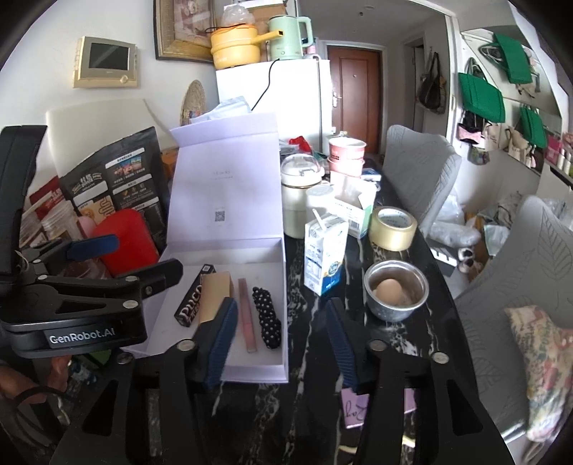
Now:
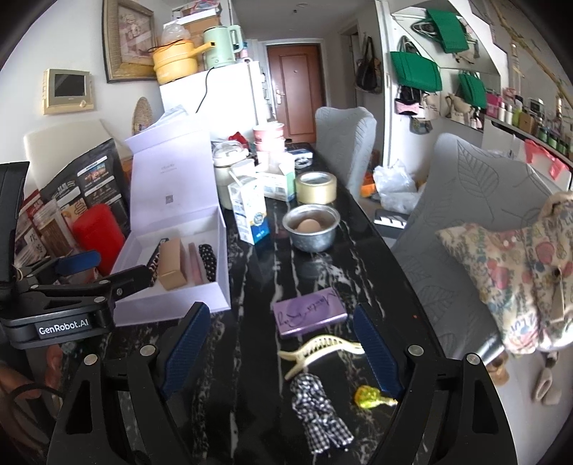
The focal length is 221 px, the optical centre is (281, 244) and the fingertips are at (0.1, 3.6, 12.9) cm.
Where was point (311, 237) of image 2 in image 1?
[396, 311]
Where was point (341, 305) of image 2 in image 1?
[413, 399]
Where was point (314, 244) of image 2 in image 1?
[395, 316]
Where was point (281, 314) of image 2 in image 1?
[350, 404]
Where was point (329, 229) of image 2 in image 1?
[417, 305]
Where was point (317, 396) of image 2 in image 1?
out of view
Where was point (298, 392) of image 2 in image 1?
out of view
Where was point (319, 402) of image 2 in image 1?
out of view
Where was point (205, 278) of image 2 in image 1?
[259, 338]
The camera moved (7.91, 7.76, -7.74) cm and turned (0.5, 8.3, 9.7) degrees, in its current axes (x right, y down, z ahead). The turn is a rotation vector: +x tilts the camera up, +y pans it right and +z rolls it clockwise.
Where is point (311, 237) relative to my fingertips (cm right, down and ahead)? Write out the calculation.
In image 1: (396, 311)
Lens distortion: too large to triangulate
Depth by eye ~ 35.3 cm
Right of the camera = (x - centre x) * depth / focal length = (311 - 281) * 35.3 / 221 = 4.8 cm
Down from the camera = (y - centre y) * depth / focal length = (237 - 244) * 35.3 / 221 = -1.1 cm
From the fingertips = (right, down, depth) - fingertips = (4.8, -1.1, 35.3) - (0.1, 3.6, 12.9) = (4.7, -4.7, 22.4) cm
Between the fingers? no
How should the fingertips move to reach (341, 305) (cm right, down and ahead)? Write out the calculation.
In image 1: (413, 399)
Lens distortion: too large to triangulate
Depth by eye ~ 28.0 cm
Right of the camera ~ 7.9 cm
Down from the camera ~ 8.2 cm
From the fingertips = (right, down, depth) - fingertips = (7.9, 8.2, 28.0) - (0.1, 3.6, 12.9) = (7.8, 4.6, 15.1) cm
Between the fingers? no
